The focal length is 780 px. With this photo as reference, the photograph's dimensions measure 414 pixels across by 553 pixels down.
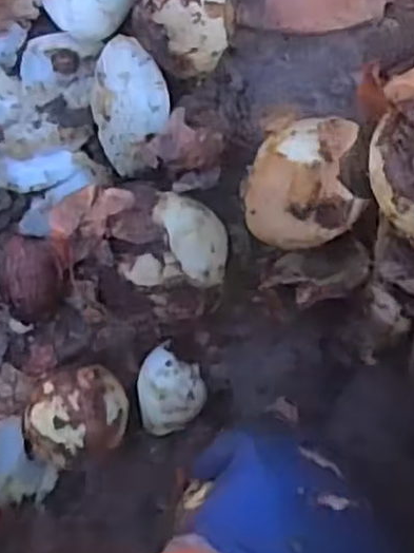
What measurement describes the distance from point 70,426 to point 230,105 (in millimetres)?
194

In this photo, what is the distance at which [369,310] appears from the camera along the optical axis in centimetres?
40.9

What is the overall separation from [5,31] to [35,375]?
0.203m

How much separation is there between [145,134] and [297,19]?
0.335ft

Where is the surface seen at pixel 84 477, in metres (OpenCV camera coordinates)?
(-0.075, 0.120, 0.495)

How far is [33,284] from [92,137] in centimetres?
9.1

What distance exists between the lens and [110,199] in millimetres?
390

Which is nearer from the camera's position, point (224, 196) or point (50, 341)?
point (224, 196)

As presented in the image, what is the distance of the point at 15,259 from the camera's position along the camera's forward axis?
1.449ft

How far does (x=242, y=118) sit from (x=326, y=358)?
0.143 meters

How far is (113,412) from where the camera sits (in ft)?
1.445

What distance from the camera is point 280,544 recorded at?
1.120ft

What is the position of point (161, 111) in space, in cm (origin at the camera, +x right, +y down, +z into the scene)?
(-2.4, -8.8, 40.9)

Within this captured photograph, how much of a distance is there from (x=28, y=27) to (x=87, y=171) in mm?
87

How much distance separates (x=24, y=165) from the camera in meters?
0.439

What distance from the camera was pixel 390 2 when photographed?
0.389 m

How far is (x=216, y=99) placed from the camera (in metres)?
0.420

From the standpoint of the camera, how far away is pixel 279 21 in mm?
401

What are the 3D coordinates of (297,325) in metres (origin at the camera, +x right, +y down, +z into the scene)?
(0.051, 0.027, 0.448)
